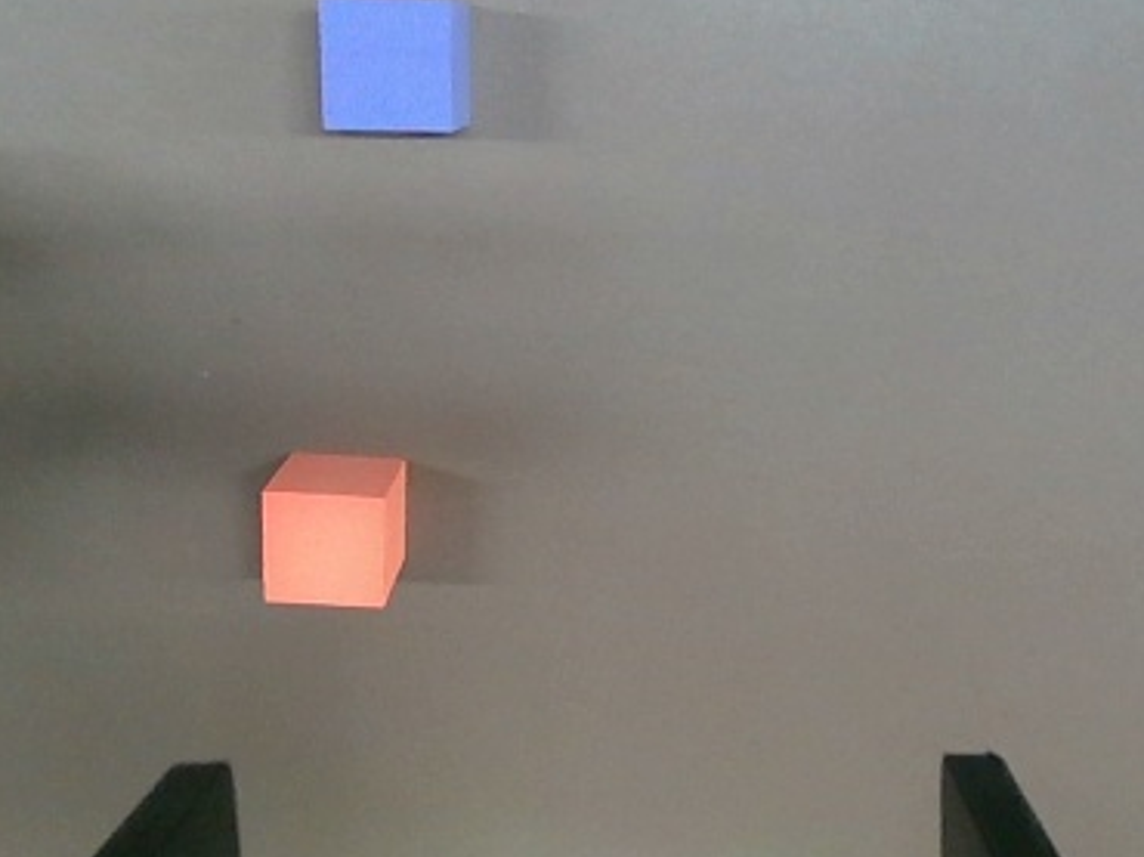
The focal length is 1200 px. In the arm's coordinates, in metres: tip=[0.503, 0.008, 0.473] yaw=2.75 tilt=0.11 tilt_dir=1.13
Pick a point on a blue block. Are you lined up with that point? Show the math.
Blue block: at (391, 51)
Where the gripper would land: (644, 249)
Error right in the image ≈ -0.114 m
Error up in the image ≈ 0.102 m
Image right, in the arm's axes = (cos(yaw), sin(yaw)) = (cos(2.75), sin(2.75)) = (-0.924, 0.382)
Image up, in the arm's axes = (-sin(yaw), cos(yaw)) = (-0.382, -0.924)
Move = error right * image right + error up * image up = -0.114 * (-0.924, 0.382) + 0.102 * (-0.382, -0.924) = (0.066, -0.138) m
Target = tip + move = (0.503, 0.008) + (0.066, -0.138) = (0.569, -0.130) m
Distance to move = sqrt(0.066^2 + (-0.138)^2) = 0.153 m
Lined up (within 0.02 m)? 0.153 >= 0.02, so no
